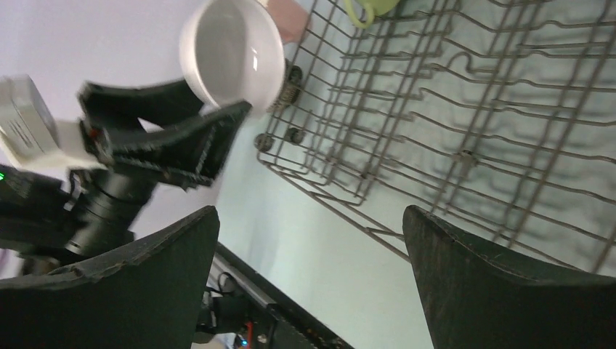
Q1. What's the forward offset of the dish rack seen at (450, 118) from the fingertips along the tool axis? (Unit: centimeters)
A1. 20.0

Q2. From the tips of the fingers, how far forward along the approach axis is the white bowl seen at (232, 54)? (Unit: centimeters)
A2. 20.8

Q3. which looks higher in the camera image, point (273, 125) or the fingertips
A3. point (273, 125)

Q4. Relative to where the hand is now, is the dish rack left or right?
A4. right

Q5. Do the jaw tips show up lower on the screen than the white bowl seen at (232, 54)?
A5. yes

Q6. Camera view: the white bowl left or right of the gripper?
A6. left

